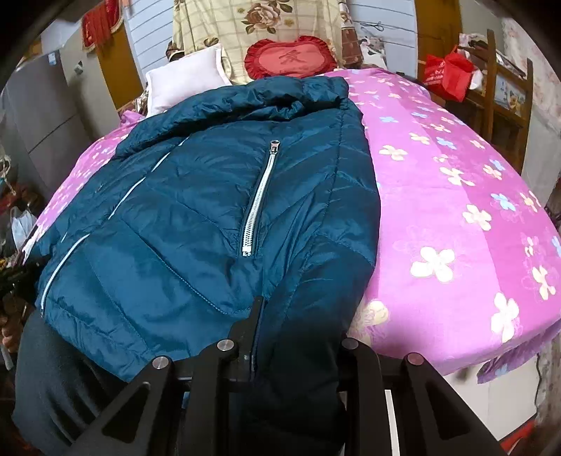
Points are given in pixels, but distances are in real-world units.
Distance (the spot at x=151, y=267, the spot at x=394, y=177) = 0.238m.
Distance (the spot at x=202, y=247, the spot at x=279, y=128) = 0.204m.
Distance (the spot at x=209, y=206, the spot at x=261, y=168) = 0.073m.
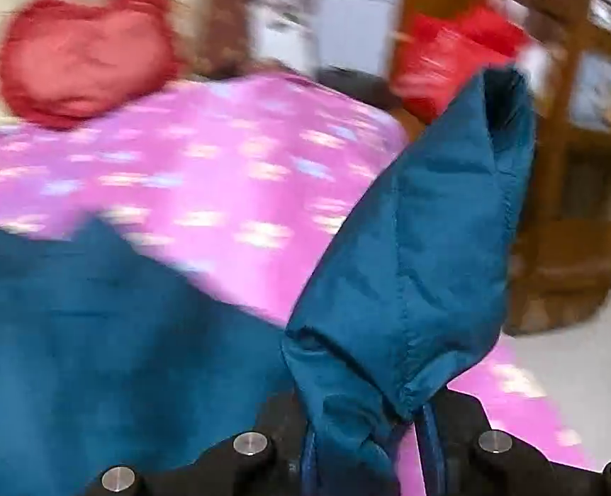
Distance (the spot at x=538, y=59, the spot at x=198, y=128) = 0.749m.
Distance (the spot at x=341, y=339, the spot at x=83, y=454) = 0.149m.
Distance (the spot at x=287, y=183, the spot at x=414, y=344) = 0.425m.
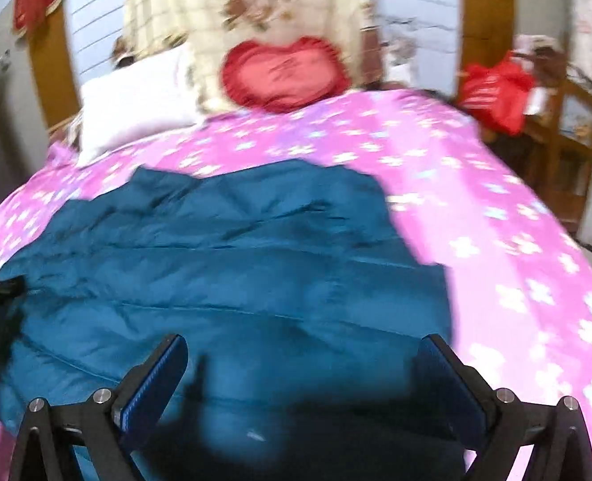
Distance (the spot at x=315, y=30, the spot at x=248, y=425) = 1.131m.
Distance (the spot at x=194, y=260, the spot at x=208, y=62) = 0.955m.
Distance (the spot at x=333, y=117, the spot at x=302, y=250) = 0.583m.
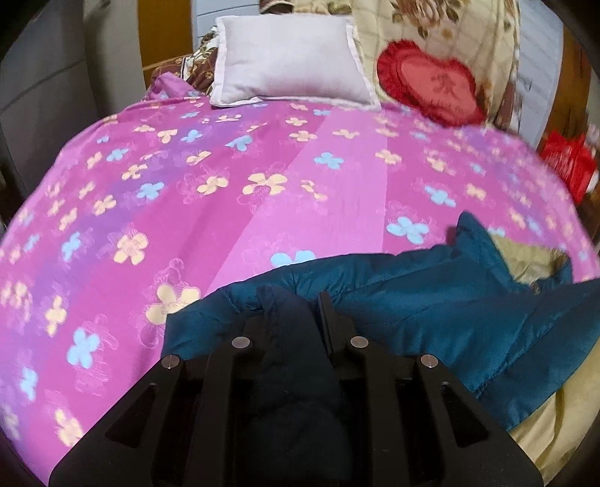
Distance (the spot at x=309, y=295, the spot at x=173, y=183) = 0.204m.
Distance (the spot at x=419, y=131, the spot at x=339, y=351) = 0.482m.
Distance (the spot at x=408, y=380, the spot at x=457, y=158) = 0.425m.
